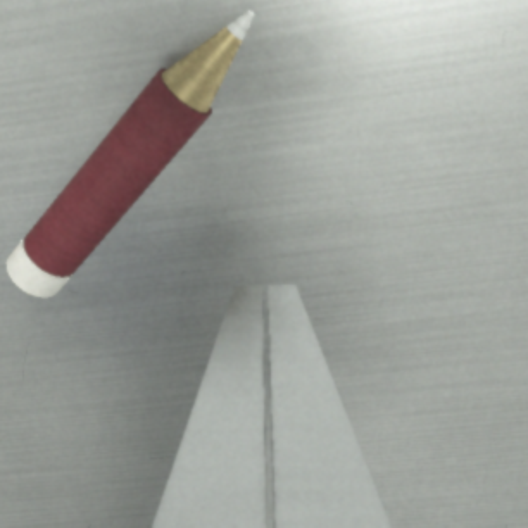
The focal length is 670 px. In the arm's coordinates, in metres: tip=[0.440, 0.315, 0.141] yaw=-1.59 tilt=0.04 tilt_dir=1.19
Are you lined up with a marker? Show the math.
Marker: at (125, 164)
Going straight down, the gripper lands at: (273, 156)
Error right in the image ≈ -0.036 m
Error up in the image ≈ 0.005 m
Image right, in the arm's axes = (cos(yaw), sin(yaw)) = (cos(-1.59), sin(-1.59)) = (-0.019, -1.000)
Image up, in the arm's axes = (-sin(yaw), cos(yaw)) = (1.000, -0.019)
Move = error right * image right + error up * image up = -0.036 * (-0.019, -1.000) + 0.005 * (1.000, -0.019) = (0.006, 0.036) m
New position = tip + move = (0.440, 0.315) + (0.006, 0.036) = (0.446, 0.351) m
Distance to move = sqrt(0.006^2 + 0.036^2) = 0.036 m
Lined up (within 0.02 m)? 0.036 >= 0.02, so no
